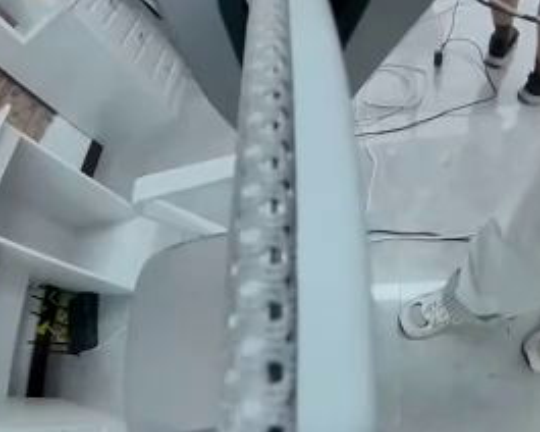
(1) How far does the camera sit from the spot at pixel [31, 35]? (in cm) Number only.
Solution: 112.0
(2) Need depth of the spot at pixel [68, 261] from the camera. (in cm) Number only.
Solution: 132.5
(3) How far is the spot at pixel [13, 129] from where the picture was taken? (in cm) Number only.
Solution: 76.6
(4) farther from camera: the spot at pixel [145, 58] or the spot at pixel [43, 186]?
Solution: spot at pixel [145, 58]
